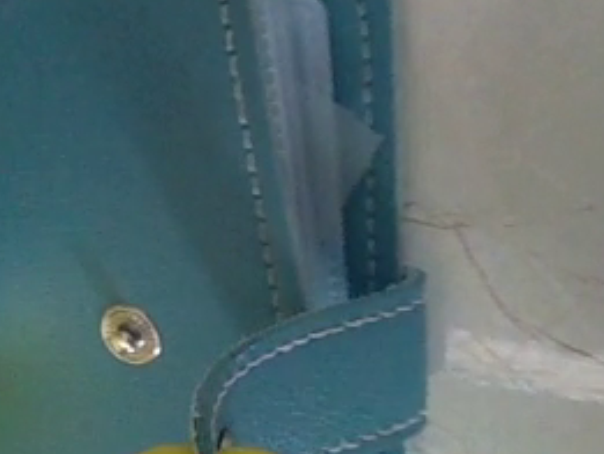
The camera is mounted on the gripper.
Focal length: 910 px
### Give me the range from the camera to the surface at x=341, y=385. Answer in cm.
12 cm

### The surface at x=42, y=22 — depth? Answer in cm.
11 cm

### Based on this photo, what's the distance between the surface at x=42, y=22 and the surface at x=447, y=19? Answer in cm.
5 cm

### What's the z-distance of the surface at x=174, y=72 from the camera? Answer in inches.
4 in

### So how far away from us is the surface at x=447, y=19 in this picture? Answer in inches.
5 in

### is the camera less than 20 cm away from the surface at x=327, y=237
yes

